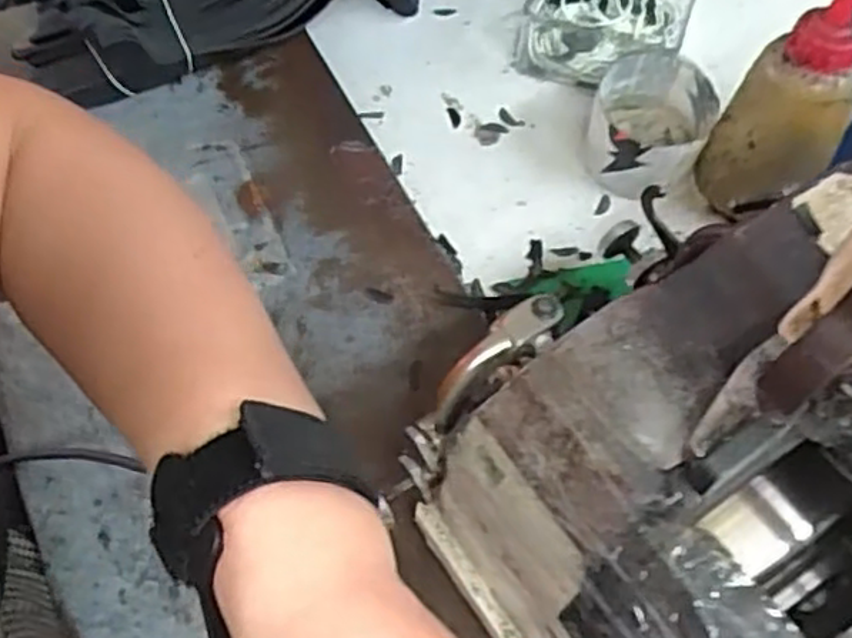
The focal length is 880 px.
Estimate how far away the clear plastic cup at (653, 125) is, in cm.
52.4
